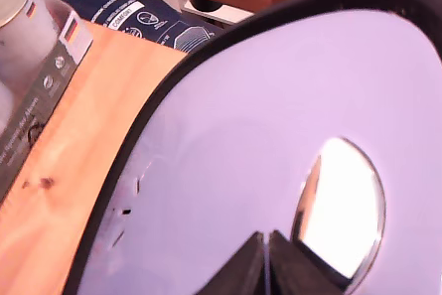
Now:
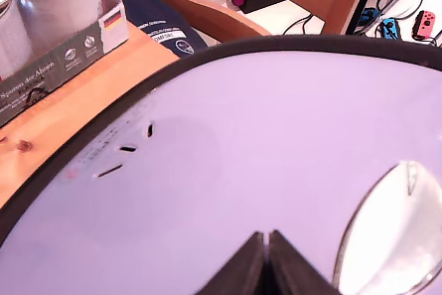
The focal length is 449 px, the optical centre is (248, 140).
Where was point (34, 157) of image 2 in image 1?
[59, 189]
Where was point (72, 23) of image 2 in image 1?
[36, 53]
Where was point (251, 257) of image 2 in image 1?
on the gripper
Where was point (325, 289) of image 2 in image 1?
on the gripper
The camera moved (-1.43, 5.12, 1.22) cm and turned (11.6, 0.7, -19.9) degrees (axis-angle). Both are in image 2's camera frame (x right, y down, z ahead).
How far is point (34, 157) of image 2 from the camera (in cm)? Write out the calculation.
In image 1: (59, 189)
Lens distortion: small
Without the rotation = (59, 189) rotated by (-11.6, -0.7, 19.9) degrees = (26, 211)
Parallax in y = 211 - 157 = 54 px
Pixels from centre = 211 - 140 = 71 px
Depth = (focal length * move down - pixels from centre * move ahead) / parallax = (449 * 5.12 - 71 * 1.22) / 54 = (2298.88 - 86.62) / 54 = 2212.26 / 54 = 41.0 cm
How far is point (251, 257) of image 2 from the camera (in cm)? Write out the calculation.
In image 1: it moves with the camera, so can't triangulate
Depth by eye ≈ 11.1 cm
